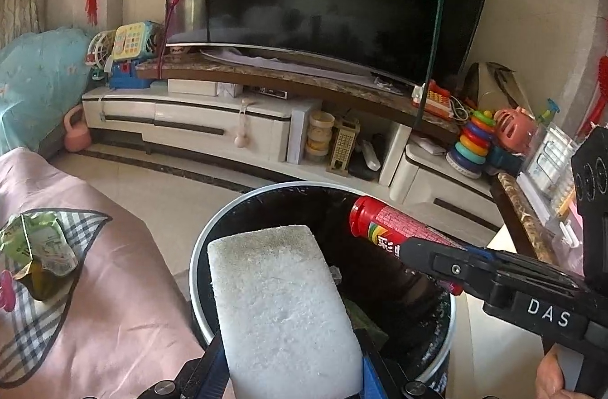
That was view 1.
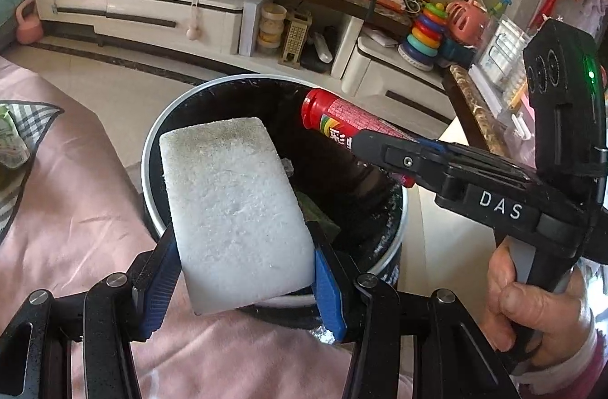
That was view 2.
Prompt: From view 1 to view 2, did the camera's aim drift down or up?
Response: Down

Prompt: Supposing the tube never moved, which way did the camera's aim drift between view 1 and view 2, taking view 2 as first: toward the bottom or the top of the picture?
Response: The top

